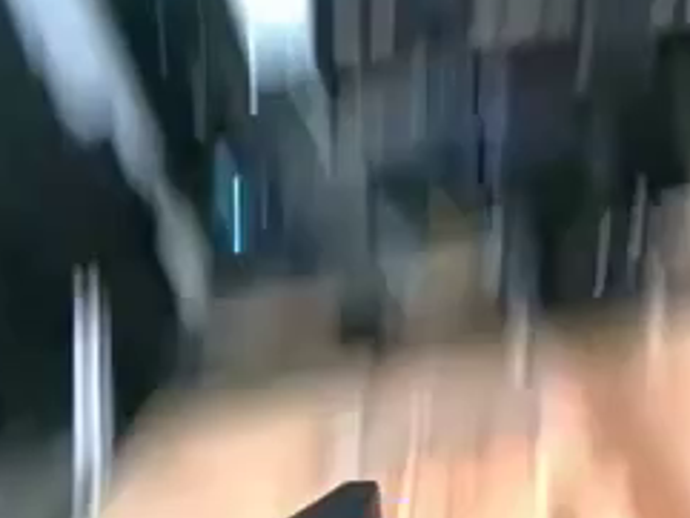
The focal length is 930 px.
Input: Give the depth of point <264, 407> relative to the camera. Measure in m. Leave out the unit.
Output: 0.728
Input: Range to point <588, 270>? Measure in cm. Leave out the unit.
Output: 73.2
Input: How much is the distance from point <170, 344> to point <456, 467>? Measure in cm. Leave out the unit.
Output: 30.3
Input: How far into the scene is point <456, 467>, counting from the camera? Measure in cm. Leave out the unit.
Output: 56.4
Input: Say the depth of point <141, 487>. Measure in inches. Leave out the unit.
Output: 26.4
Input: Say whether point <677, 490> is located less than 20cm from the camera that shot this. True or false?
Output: False.
